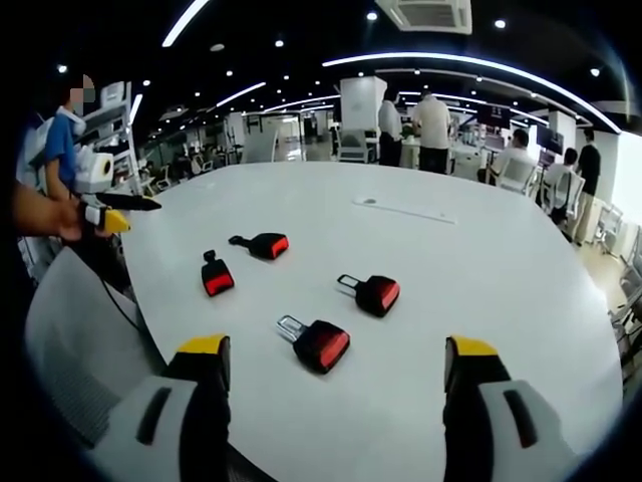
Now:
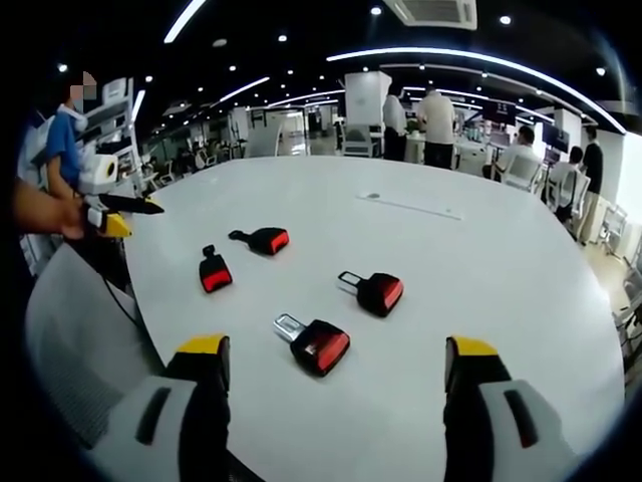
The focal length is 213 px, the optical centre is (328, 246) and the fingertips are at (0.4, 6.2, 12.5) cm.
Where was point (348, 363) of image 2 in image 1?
[348, 362]
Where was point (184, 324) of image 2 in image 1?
[186, 326]
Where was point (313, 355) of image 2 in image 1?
[315, 354]
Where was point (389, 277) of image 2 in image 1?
[386, 279]
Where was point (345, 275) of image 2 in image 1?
[344, 278]
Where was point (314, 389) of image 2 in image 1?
[315, 388]
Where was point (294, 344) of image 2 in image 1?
[296, 344]
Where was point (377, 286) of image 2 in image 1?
[375, 288]
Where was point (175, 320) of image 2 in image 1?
[177, 323]
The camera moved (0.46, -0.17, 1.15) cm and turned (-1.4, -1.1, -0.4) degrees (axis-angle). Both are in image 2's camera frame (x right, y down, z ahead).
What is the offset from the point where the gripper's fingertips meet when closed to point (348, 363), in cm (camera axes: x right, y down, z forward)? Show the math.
In image 1: (348, 362)
Lens distortion: too large to triangulate
Estimated depth ≈ 19.8 cm
Right of the camera ≈ 2.1 cm
Down from the camera ≈ 12.2 cm
From the fingertips = (right, down, depth) - fingertips = (2.1, 12.2, 19.8) - (0.4, 6.2, 12.5) = (1.7, 6.0, 7.3) cm
Between the fingers? no
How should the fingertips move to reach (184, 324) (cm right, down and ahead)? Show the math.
In image 1: (186, 326)
Lens distortion: too large to triangulate
Estimated depth ≈ 23.7 cm
Right of the camera ≈ -20.7 cm
Down from the camera ≈ 11.2 cm
From the fingertips = (right, down, depth) - fingertips = (-20.7, 11.2, 23.7) - (0.4, 6.2, 12.5) = (-21.1, 5.0, 11.2) cm
Between the fingers? no
